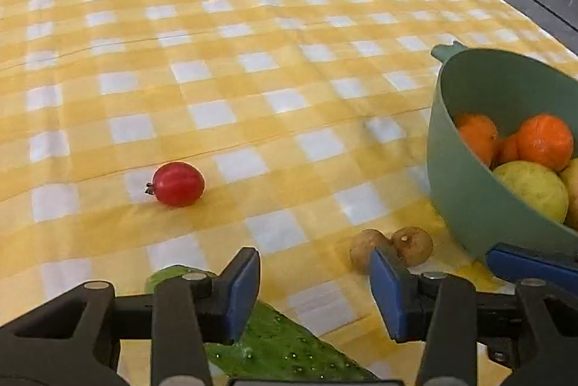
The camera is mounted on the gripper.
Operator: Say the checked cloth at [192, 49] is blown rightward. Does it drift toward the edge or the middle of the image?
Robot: The middle
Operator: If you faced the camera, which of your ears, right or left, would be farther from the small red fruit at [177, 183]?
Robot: Left
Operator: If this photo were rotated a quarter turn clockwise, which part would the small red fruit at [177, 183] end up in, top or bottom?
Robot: Top
